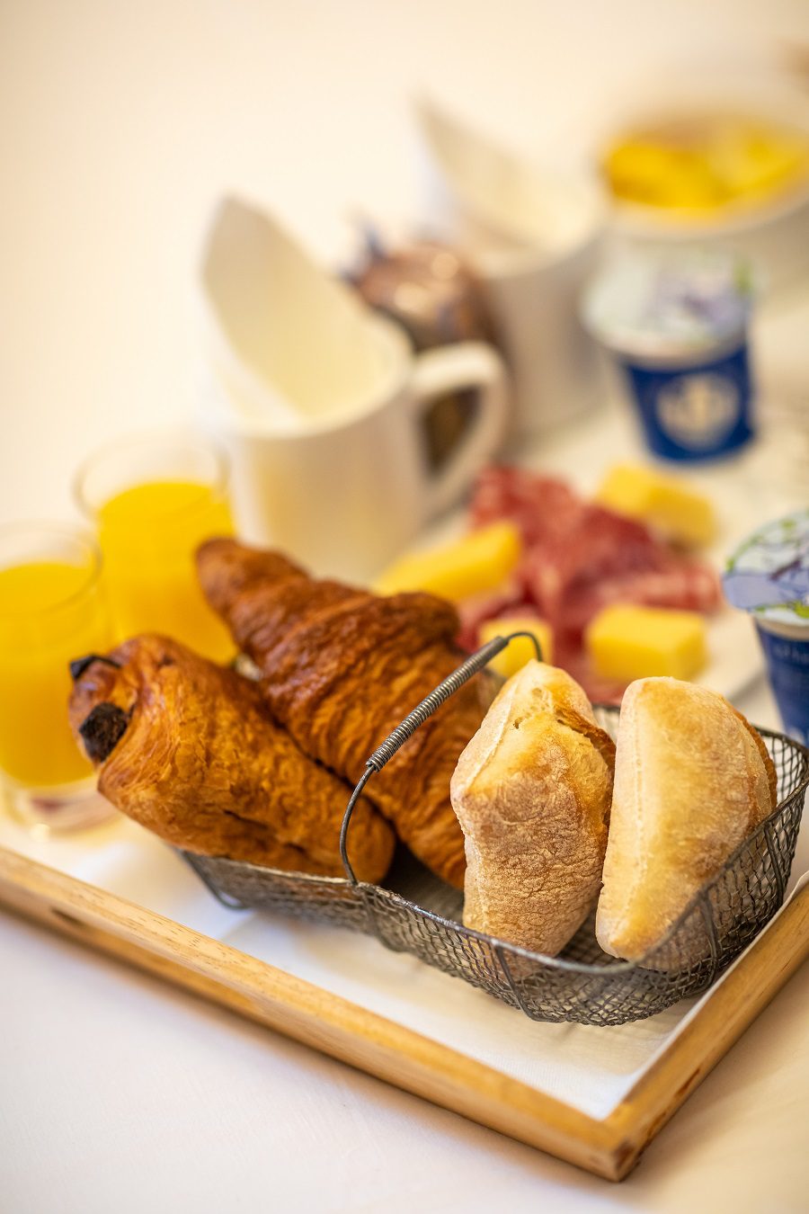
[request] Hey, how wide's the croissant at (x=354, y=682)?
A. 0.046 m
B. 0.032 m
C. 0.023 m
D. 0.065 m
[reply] D. 0.065 m
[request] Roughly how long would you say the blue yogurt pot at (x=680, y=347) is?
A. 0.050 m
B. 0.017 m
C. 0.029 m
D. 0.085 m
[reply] D. 0.085 m
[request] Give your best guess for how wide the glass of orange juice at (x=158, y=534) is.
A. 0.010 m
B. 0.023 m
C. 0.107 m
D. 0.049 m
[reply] D. 0.049 m
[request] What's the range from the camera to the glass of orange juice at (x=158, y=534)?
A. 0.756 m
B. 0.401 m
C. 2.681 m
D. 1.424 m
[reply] A. 0.756 m
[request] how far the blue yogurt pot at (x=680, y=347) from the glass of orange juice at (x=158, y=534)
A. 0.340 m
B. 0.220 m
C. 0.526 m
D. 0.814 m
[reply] B. 0.220 m
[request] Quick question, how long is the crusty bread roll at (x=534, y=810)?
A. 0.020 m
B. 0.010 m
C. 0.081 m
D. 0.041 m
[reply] C. 0.081 m
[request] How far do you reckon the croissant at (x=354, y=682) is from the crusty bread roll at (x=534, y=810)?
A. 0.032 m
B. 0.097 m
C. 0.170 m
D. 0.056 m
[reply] B. 0.097 m
